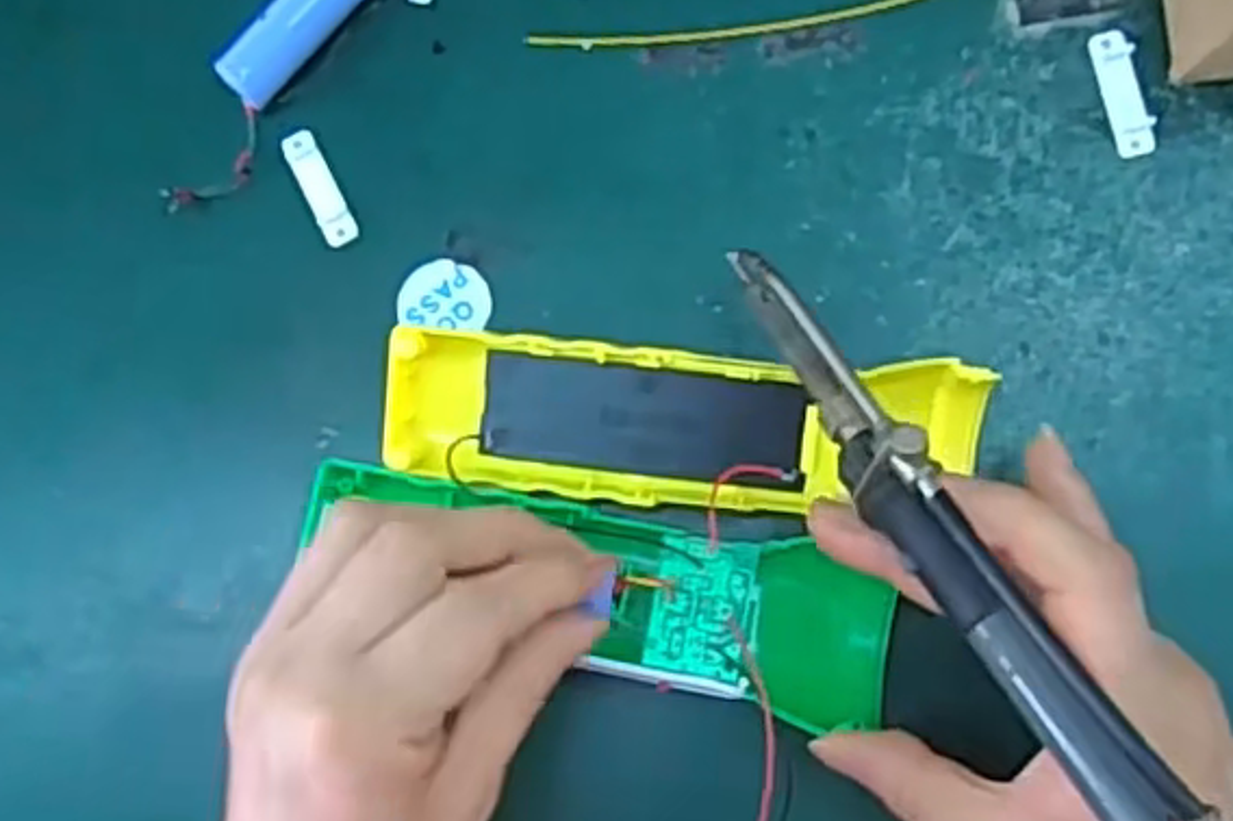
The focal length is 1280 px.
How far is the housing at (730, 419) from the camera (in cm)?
35.6
